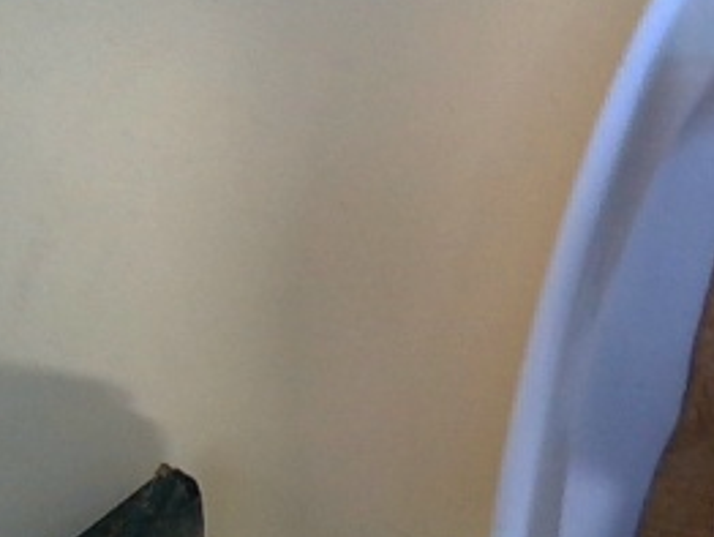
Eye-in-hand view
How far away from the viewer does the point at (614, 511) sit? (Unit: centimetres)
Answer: Roughly 15.8cm.
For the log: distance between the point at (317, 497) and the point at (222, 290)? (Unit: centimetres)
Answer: Roughly 2.6cm.
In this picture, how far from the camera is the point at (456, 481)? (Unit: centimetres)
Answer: Roughly 13.3cm.
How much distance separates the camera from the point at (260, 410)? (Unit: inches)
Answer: Roughly 4.4in.
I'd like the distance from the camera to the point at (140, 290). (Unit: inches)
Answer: Roughly 4.0in.
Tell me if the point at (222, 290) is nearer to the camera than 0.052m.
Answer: Nope.
